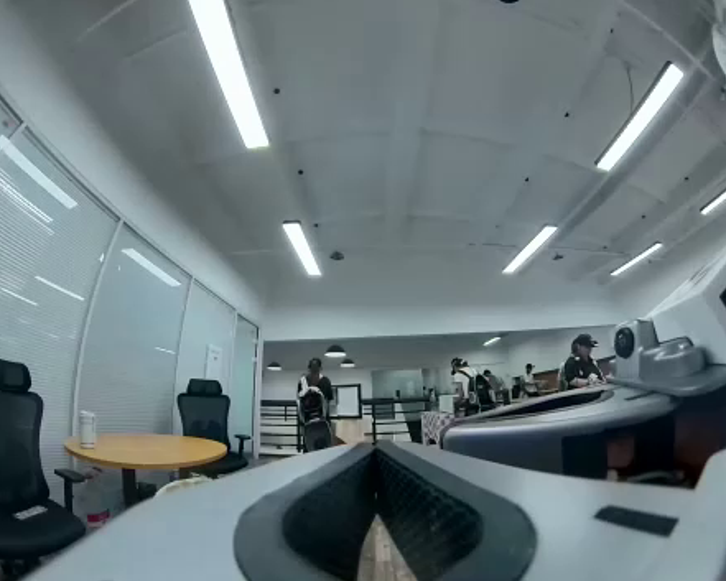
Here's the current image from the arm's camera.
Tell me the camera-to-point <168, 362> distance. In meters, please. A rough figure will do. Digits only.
2.0

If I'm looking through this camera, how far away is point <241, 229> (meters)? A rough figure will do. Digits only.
3.7

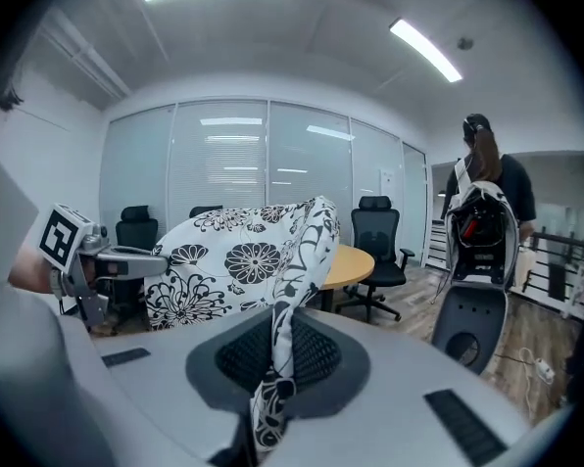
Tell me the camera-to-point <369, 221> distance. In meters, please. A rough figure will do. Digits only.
1.5

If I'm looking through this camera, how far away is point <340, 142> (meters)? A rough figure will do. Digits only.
1.7

